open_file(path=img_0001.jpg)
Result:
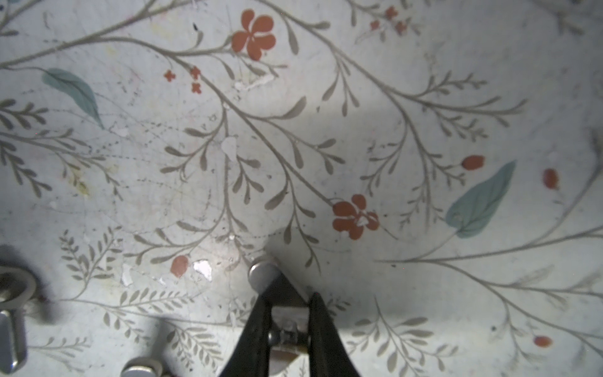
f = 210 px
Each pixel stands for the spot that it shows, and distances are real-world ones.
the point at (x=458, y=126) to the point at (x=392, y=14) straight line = 1.8 inches
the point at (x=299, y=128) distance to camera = 3.2 inches
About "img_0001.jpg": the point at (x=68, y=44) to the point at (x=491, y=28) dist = 6.1 inches
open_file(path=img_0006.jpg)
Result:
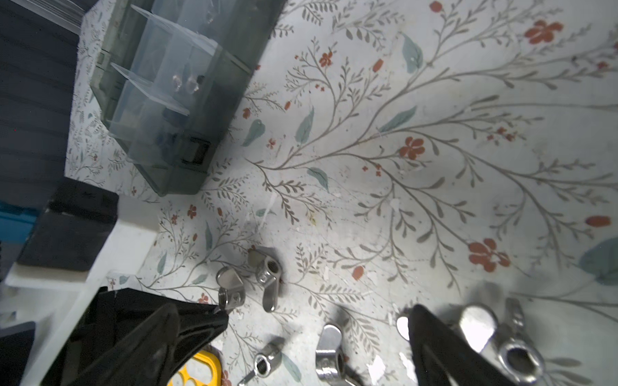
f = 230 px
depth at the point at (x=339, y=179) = 7.6 inches
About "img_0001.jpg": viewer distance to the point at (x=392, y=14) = 2.9 inches
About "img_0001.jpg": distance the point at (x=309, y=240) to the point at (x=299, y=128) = 1.7 inches
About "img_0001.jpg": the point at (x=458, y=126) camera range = 3.1 inches
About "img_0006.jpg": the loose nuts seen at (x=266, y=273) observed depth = 7.7 inches
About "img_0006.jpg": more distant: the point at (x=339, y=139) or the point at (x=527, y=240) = the point at (x=339, y=139)
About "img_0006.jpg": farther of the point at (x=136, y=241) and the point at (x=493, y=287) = the point at (x=493, y=287)
